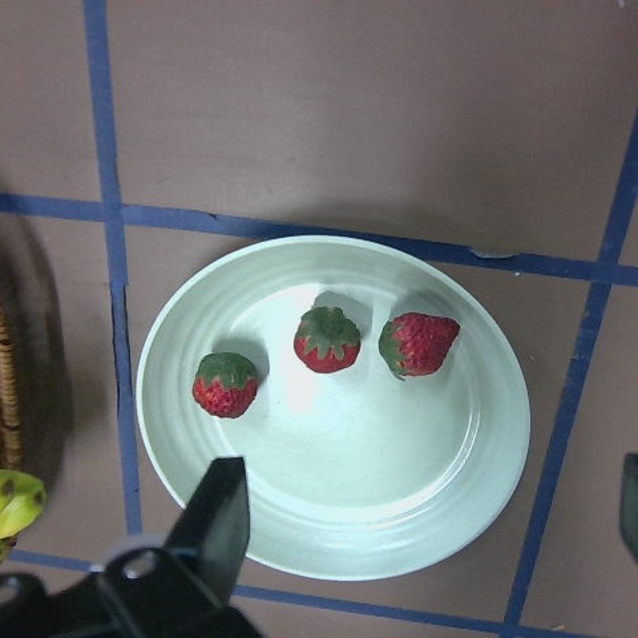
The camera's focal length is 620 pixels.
Tell me how wide the plate is. Use mm. No need to be exact.
193 millimeters
